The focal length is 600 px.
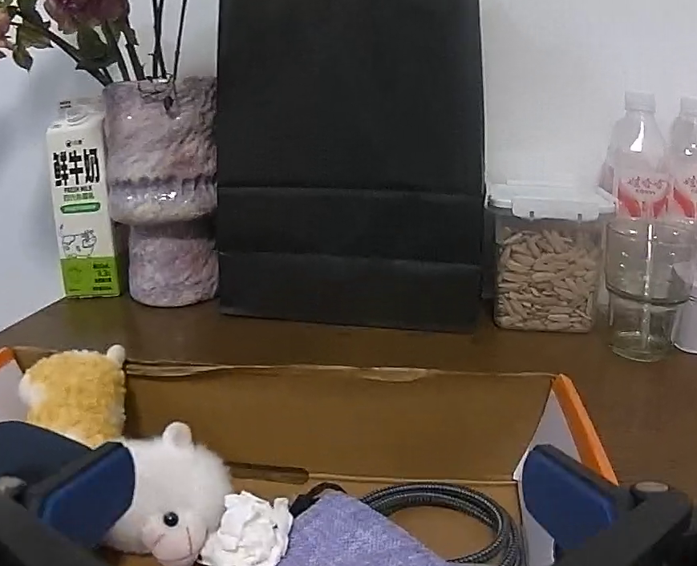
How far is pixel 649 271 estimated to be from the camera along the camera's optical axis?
48.6cm

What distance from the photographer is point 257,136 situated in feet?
1.800

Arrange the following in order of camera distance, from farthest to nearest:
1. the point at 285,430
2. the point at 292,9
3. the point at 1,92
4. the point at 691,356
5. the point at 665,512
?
the point at 1,92 > the point at 292,9 > the point at 691,356 > the point at 285,430 > the point at 665,512

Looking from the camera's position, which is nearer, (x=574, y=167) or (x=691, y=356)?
(x=691, y=356)

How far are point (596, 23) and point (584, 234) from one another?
232 millimetres

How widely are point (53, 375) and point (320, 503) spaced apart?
0.507 feet

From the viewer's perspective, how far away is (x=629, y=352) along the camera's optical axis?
47.5cm

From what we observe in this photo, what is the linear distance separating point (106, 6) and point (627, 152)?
1.670 feet

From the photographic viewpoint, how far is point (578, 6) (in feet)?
1.759

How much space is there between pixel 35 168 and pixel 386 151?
1.743 feet

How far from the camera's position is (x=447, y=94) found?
0.489 meters

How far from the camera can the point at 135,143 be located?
563 millimetres

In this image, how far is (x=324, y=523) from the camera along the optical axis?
0.803 feet

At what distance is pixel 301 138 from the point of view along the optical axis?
0.538 m

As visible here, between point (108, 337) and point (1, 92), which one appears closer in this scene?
point (108, 337)

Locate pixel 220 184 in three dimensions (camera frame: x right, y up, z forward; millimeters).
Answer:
(-125, 97, 570)

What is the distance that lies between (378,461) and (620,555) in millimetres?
262

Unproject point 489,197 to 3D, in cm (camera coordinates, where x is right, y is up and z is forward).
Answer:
(12.6, 7.6, 51.9)

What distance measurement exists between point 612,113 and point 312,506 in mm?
503

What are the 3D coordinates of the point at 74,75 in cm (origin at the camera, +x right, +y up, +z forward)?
(-35.8, 27.7, 69.6)

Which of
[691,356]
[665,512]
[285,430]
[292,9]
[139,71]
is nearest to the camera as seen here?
[665,512]

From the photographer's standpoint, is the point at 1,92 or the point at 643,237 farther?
the point at 1,92

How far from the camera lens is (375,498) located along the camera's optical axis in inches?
11.42
